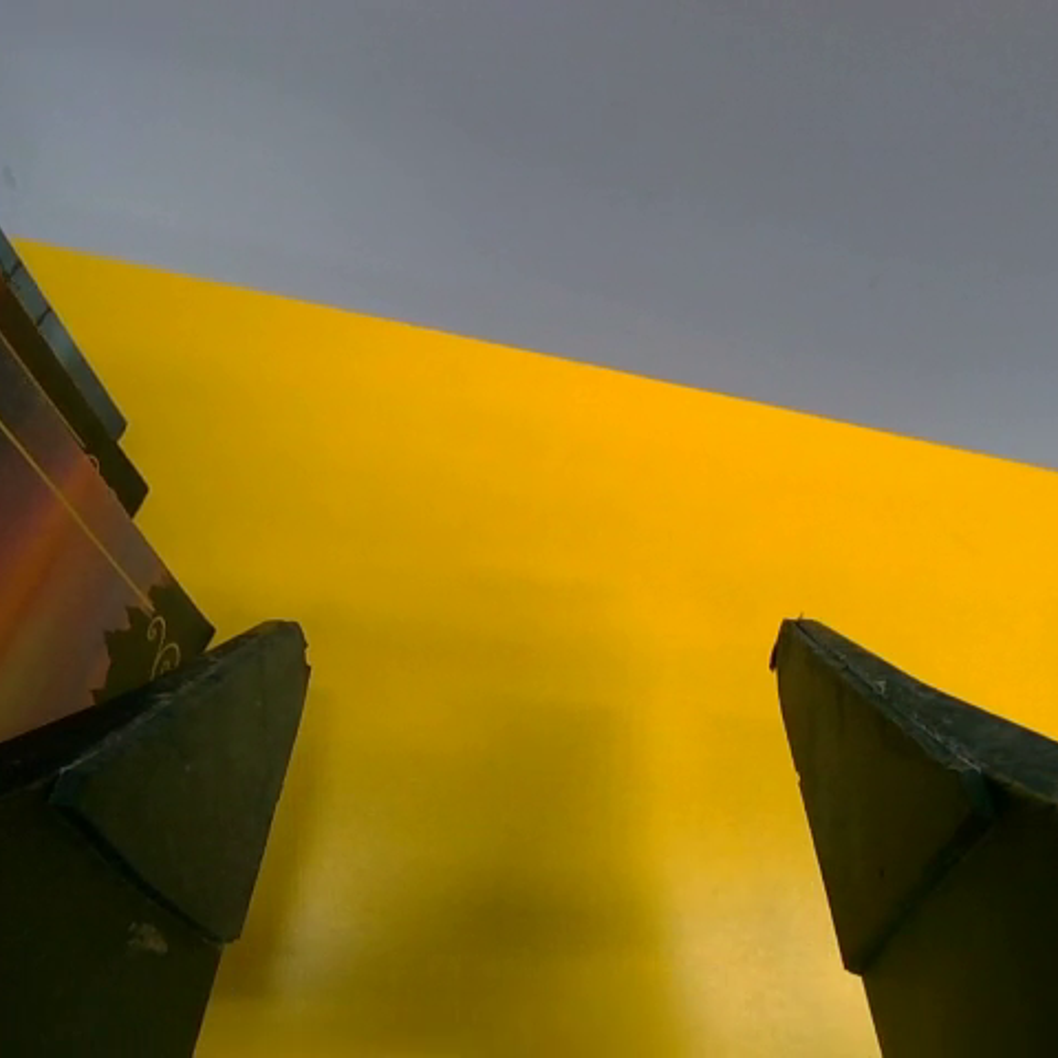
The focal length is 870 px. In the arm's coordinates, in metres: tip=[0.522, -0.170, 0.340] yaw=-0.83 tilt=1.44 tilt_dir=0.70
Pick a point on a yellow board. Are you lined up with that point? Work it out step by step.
Yellow board: at (538, 560)
Where the gripper would land if lowered straight down: (496, 717)
Error right in the image ≈ 0.008 m
Error up in the image ≈ 0.039 m
Image right, in the arm's axes = (cos(yaw), sin(yaw)) = (cos(-0.83), sin(-0.83)) = (0.675, -0.738)
Image up, in the arm's axes = (-sin(yaw), cos(yaw)) = (0.738, 0.675)
Move = error right * image right + error up * image up = 0.008 * (0.675, -0.738) + 0.039 * (0.738, 0.675) = (0.034, 0.020) m
Goal = tip + move = (0.522, -0.170) + (0.034, 0.020) = (0.556, -0.150) m
Distance to move = sqrt(0.034^2 + 0.020^2) = 0.039 m
Lined up (within 0.02 m)? 0.039 >= 0.02, so no
